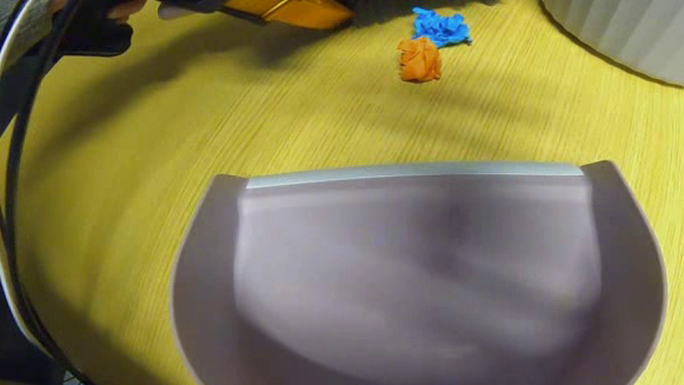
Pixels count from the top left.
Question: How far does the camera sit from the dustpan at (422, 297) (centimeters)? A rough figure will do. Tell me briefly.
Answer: The distance between the lens and the dustpan at (422, 297) is 16 centimeters.

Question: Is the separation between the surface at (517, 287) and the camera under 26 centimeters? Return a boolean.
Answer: true

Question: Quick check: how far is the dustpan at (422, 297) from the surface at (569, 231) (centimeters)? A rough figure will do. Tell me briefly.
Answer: Measured point to point, the dustpan at (422, 297) and the surface at (569, 231) are 8 centimeters apart.

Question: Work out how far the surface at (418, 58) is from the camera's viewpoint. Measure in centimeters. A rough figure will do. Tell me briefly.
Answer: The surface at (418, 58) sits 23 centimeters from the camera.

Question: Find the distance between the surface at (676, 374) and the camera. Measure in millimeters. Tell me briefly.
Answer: From the lens, the surface at (676, 374) is about 117 millimeters away.

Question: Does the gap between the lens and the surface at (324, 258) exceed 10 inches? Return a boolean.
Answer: false

